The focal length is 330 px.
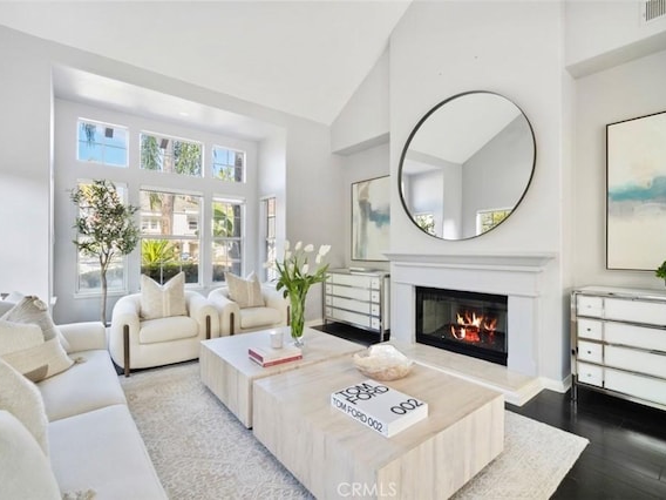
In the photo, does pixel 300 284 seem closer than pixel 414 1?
Yes

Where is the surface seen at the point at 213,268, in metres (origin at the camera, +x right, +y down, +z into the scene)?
(-1.99, 0.30, 5.44)

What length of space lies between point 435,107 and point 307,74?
6.46ft

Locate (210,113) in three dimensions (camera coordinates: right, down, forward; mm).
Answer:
(-1713, -1908, 4540)

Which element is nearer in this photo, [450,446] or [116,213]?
[450,446]

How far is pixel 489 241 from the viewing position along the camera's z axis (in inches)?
129

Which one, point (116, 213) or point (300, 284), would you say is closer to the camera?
point (300, 284)

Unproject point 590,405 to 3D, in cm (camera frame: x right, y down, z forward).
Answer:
(203, 123, 257)

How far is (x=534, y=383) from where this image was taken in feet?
9.35

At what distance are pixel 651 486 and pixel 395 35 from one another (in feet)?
15.6

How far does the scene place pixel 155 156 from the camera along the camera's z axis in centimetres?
490

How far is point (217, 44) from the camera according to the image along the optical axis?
3862 mm

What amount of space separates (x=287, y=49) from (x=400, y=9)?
1482mm

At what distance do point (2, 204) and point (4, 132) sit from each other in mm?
717

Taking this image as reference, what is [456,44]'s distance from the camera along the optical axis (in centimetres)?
354

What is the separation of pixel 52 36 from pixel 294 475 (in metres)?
4.60

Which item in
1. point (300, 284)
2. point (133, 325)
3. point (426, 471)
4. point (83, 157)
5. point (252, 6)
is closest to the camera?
point (426, 471)

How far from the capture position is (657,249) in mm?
2647

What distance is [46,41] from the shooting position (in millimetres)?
3330

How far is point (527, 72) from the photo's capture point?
303 centimetres

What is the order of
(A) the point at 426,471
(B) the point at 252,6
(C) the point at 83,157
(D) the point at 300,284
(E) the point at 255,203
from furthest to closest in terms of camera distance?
(E) the point at 255,203, (C) the point at 83,157, (B) the point at 252,6, (D) the point at 300,284, (A) the point at 426,471

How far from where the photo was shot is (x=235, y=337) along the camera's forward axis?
2.97 meters

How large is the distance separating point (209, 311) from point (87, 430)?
83.3 inches
